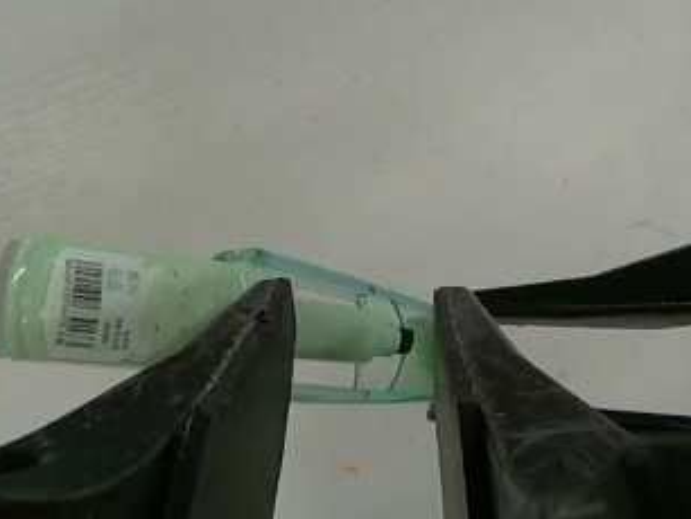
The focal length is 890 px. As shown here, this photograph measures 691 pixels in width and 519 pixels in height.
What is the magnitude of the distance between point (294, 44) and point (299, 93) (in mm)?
23

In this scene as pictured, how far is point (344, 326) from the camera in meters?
0.168

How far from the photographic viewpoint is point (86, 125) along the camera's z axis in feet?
1.114

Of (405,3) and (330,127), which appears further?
(405,3)

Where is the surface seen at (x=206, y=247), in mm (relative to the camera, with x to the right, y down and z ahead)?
(-55, -5, 358)

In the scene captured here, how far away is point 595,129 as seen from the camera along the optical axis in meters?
0.479

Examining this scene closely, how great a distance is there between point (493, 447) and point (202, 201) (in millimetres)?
290

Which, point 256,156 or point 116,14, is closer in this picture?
point 116,14

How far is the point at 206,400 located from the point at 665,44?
49.3 cm

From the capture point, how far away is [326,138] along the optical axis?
15.43 inches

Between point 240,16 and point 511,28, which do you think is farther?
point 511,28

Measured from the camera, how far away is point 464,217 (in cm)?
42.5

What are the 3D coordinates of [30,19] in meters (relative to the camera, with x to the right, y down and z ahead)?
(-0.118, -0.090, 0.333)

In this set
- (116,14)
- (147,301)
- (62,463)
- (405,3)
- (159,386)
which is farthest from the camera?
(405,3)

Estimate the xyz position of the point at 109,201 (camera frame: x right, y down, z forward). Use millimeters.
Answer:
(-89, -22, 341)

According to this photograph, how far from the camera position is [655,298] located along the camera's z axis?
0.182 meters

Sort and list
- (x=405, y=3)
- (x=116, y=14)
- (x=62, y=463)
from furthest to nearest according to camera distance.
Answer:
(x=405, y=3) > (x=116, y=14) > (x=62, y=463)

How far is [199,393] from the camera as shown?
3.84 inches

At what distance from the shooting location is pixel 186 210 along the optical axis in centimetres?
35.6

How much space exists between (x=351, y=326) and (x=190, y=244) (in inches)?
7.78

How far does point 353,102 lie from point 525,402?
320 millimetres

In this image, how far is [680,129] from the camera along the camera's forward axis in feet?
1.690

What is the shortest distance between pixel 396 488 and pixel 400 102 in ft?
0.573
